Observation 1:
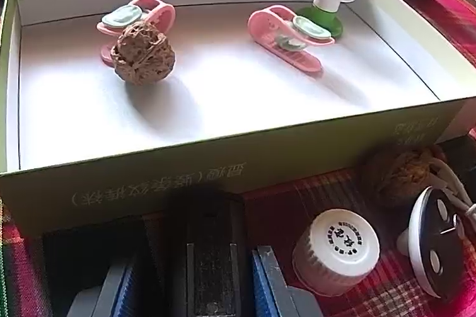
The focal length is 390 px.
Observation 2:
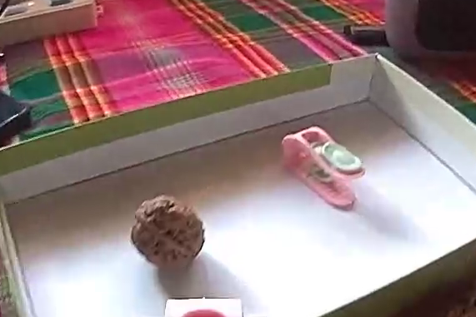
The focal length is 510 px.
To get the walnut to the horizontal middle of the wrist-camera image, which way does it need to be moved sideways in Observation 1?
Right.
